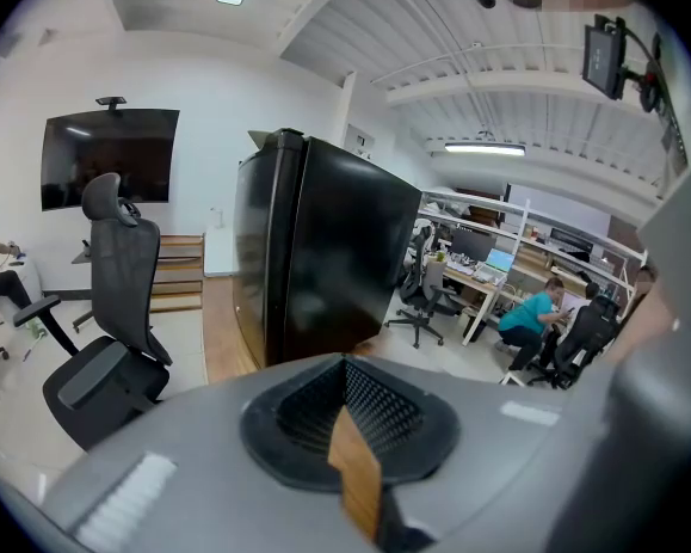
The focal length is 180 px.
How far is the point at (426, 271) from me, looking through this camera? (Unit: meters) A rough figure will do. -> The depth is 1.65 m.
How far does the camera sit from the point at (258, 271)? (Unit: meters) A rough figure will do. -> Approximately 0.28 m.
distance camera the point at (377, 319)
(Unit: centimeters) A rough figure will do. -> Its depth is about 53 cm.
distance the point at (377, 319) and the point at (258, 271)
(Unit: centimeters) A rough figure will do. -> ~38 cm
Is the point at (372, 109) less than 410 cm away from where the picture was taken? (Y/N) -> Y
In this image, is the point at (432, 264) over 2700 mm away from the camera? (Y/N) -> N
